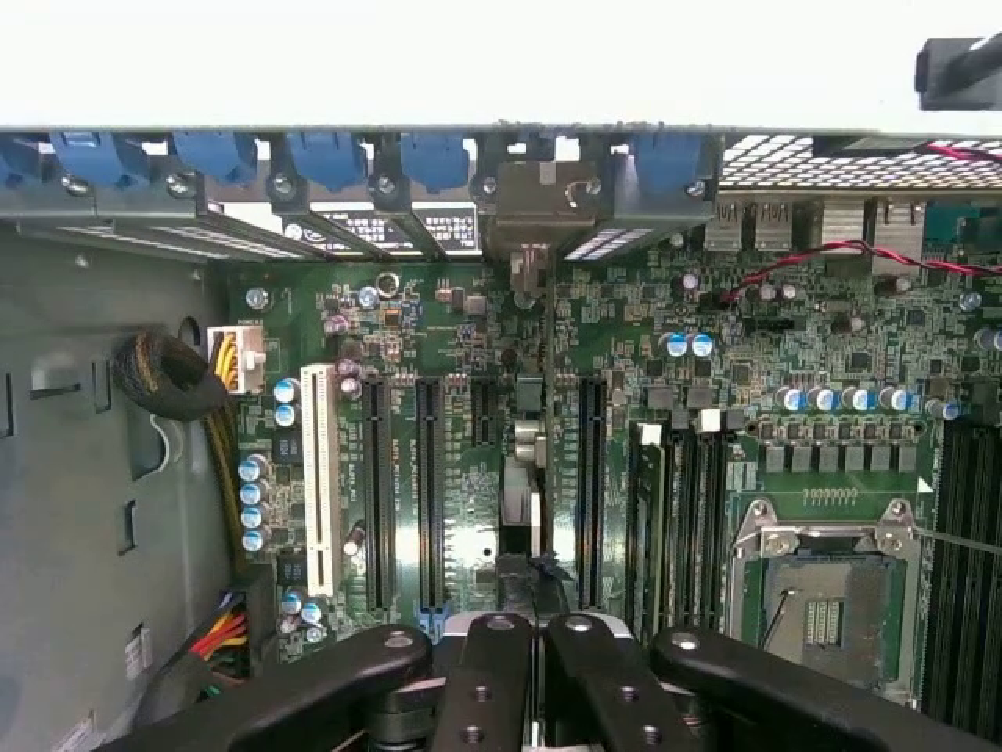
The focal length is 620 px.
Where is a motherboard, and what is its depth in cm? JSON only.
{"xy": [711, 453], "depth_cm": 23.5}
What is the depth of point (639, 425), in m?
0.223
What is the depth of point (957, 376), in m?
0.237
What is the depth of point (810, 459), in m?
0.236
